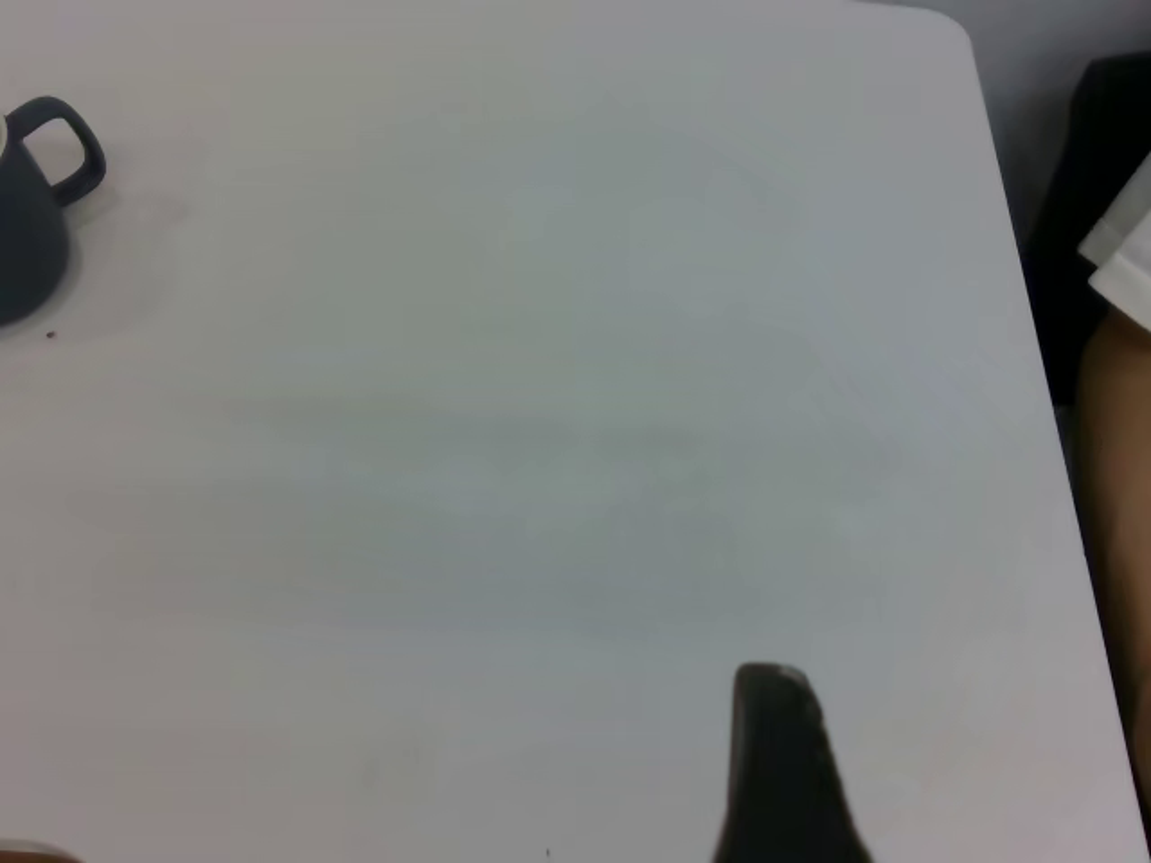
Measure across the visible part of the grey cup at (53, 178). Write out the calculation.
Real size ≈ 9.6 cm
Endpoints: (53, 97), (53, 293)
Size in pixels = 293 - 97 = 196 px
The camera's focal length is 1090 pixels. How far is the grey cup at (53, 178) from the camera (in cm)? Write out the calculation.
Depth = focal length * real size / size in pixels = 1090 * 9.6 / 196 = 53.4 cm
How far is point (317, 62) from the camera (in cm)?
66.1
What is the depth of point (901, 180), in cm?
64.2
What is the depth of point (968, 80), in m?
0.69
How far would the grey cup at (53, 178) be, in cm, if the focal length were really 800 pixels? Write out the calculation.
Depth = focal length * real size / size in pixels = 800 * 9.6 / 196 = 39.2 cm
